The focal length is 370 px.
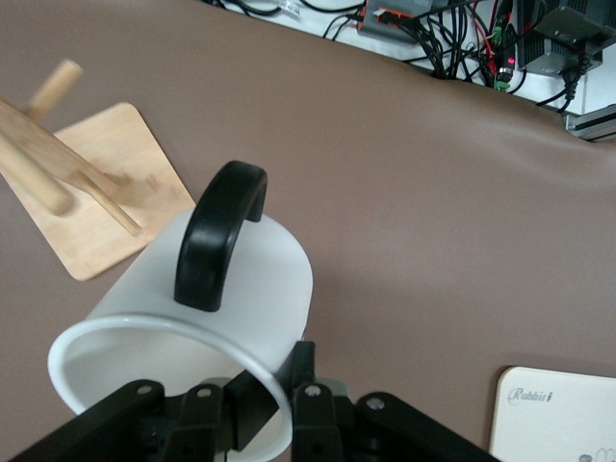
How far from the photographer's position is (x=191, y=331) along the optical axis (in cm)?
12.6

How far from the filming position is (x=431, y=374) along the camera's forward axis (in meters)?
0.553

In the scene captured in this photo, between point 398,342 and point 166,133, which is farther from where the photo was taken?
point 398,342

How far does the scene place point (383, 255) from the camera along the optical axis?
54.1cm

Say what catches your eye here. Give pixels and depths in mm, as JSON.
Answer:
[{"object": "black handle", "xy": [219, 236], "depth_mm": 127}]

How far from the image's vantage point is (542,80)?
648 millimetres

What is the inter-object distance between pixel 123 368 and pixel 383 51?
1.848 ft

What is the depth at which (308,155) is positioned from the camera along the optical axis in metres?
0.518

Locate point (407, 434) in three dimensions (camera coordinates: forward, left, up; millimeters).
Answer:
(96, -25, -52)

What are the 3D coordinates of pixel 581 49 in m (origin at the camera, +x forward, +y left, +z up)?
(0.589, -0.431, 0.295)

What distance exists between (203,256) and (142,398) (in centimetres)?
4.7

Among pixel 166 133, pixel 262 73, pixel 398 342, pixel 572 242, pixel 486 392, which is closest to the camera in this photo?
pixel 166 133

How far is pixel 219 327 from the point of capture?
13.2cm

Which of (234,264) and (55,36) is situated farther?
(55,36)

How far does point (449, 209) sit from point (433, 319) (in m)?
0.169

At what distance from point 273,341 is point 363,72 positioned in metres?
0.500

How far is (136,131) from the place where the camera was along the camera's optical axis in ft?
1.481

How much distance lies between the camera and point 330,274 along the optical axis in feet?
1.700
